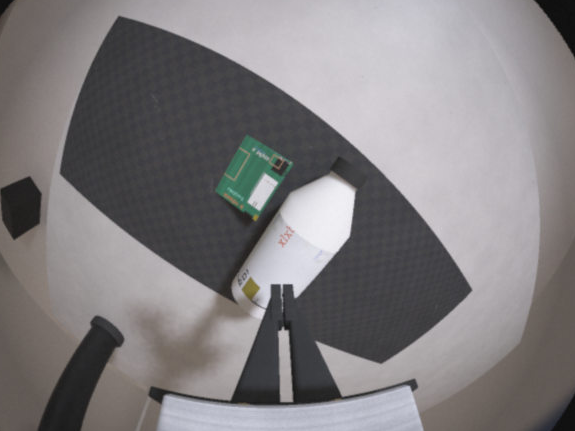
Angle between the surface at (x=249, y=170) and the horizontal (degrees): 15°
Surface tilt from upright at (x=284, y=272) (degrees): 80°
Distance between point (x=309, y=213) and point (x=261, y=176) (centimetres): 6 cm
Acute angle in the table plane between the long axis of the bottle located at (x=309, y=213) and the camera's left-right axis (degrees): 58°
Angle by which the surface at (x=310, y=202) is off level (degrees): 52°
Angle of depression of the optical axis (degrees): 68°
